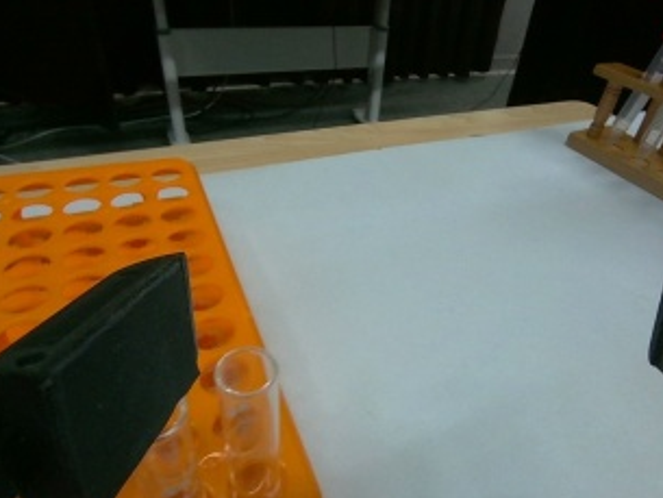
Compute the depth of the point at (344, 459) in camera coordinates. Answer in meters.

0.20 meters

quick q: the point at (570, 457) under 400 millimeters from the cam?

yes

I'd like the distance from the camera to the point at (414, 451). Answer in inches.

8 inches

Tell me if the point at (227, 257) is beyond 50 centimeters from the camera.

no

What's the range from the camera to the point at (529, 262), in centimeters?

32 centimeters

